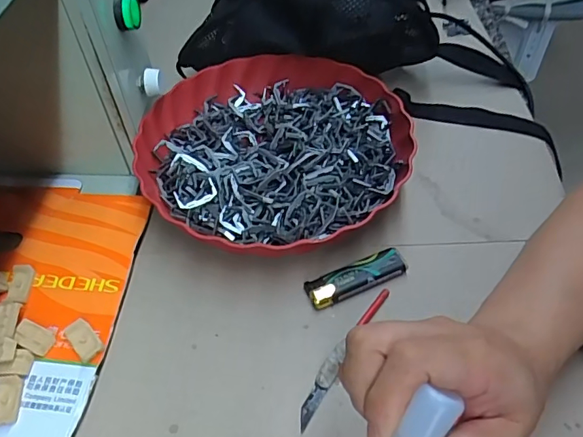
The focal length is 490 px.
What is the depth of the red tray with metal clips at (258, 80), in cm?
44.9
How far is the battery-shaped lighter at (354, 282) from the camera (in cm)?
38.4
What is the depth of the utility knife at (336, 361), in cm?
35.0
